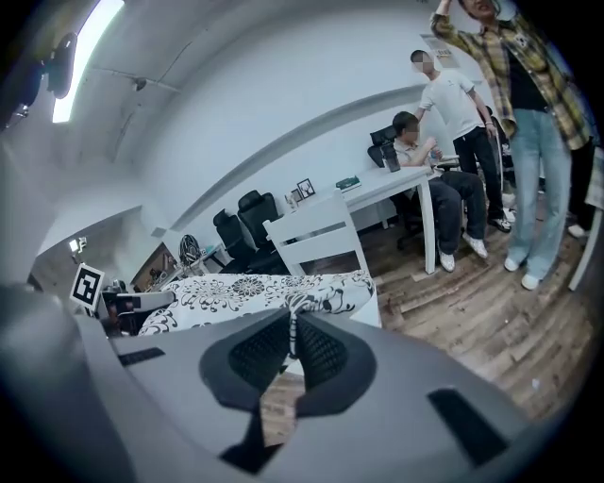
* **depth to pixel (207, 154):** 1.47m
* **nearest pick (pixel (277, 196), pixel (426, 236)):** Pixel (426, 236)
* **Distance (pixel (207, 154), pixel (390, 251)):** 2.40m
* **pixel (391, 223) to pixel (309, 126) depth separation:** 0.30m
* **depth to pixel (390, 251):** 1.23m
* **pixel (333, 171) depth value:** 1.45m
